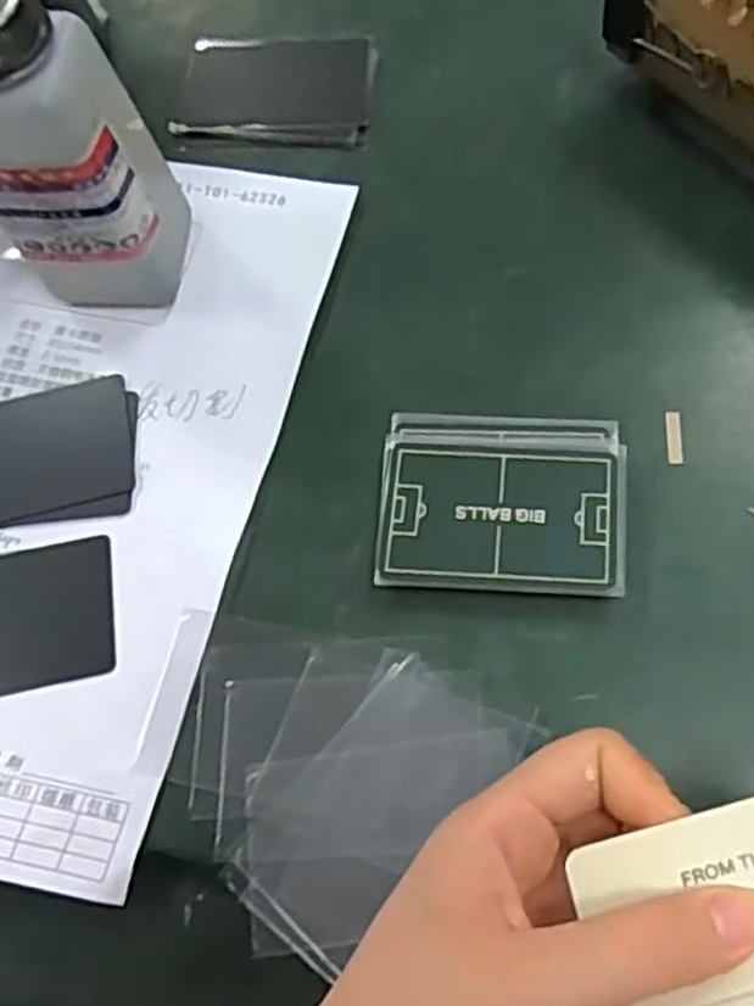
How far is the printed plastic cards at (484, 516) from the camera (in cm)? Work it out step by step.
Opposite edges: (378, 505), (625, 505)
Physical size ~ 9.2 cm
Size in the image = 625 - 378 = 247 px
Focal length ~ 860 px
Distance from the camera = focal length * physical size / size in the image = 860 * 9.2 / 247 = 32.0 cm
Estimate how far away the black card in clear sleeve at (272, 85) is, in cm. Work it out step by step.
Opposite edges: (177, 91), (371, 97)
Physical size ~ 9.3 cm
Size in the image = sqrt((371 - 177)**2 + (97 - 91)**2) = 194 px
Distance from the camera = focal length * physical size / size in the image = 860 * 9.3 / 194 = 41.2 cm
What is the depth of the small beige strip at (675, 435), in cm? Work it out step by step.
Opposite edges: (671, 411), (676, 465)
Physical size ~ 2.1 cm
Size in the image = sqrt((676 - 671)**2 + (465 - 411)**2) = 54 px
Distance from the camera = focal length * physical size / size in the image = 860 * 2.1 / 54 = 33.4 cm
